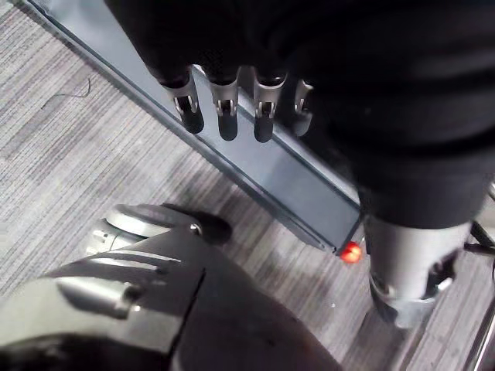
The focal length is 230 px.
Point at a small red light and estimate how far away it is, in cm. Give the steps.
Pixel: (351, 254)
Opposite edges: (346, 262), (358, 245)
Span in pixels = √((358 − 346)² + (262 − 245)²) = 21 px
Real span ≈ 5.2 cm
Distance from the camera = focal length × real span / span in pixels = 230 × 5.2 / 21 = 57.0 cm
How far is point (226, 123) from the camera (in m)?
0.17
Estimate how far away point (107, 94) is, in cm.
54.8
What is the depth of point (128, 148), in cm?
55.4
